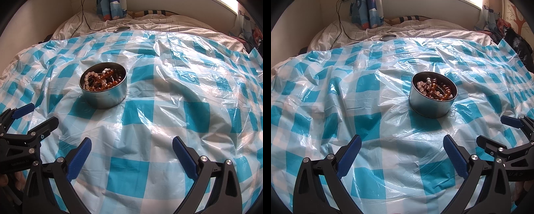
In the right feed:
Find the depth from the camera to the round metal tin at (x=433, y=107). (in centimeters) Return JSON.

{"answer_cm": 17.6}

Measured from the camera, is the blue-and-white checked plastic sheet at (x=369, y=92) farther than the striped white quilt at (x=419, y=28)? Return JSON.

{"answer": false}

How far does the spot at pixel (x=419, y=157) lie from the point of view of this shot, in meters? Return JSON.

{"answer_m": 0.144}

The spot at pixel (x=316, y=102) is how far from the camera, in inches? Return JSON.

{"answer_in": 8.4}

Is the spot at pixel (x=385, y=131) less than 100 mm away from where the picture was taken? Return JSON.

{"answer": false}

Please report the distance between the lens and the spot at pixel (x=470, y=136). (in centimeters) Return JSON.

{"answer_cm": 15.3}

